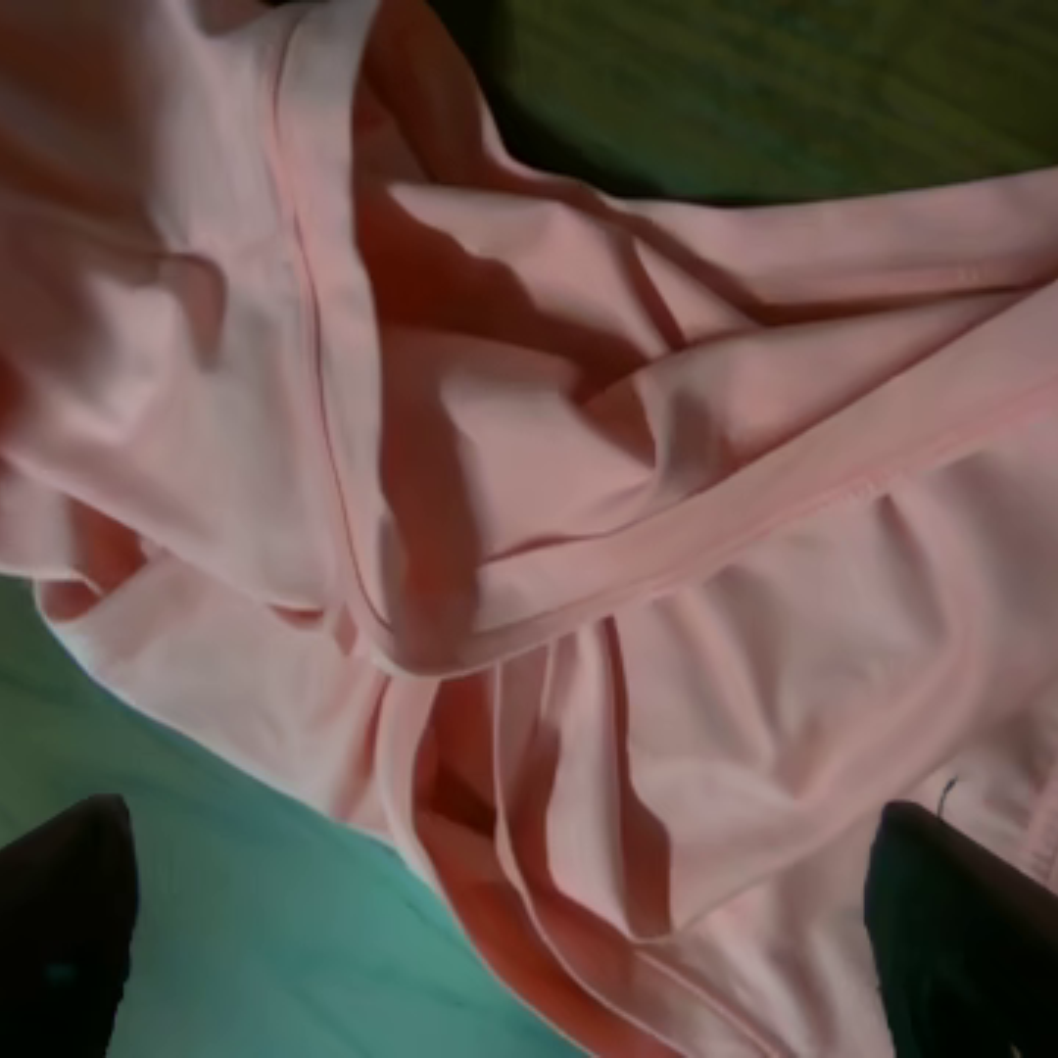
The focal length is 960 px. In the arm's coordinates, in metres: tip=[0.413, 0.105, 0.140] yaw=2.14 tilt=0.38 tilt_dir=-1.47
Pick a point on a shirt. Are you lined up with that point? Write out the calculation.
Shirt: at (750, 589)
Spot straight below the gripper: (698, 545)
Error right in the image ~ 0.011 m
Error up in the image ~ -0.013 m
Image right, in the arm's axes = (cos(yaw), sin(yaw)) = (cos(2.14), sin(2.14)) = (-0.539, 0.842)
Image up, in the arm's axes = (-sin(yaw), cos(yaw)) = (-0.842, -0.539)
Move = error right * image right + error up * image up = 0.011 * (-0.539, 0.842) + (-0.013) * (-0.842, -0.539) = (0.005, 0.016) m
New position = tip + move = (0.413, 0.105) + (0.005, 0.016) = (0.418, 0.121) m
Length of the move = sqrt(0.005**2 + 0.016**2) = 0.017 m
Lined up (within 0.02 m)? 0.017 < 0.02, so yes
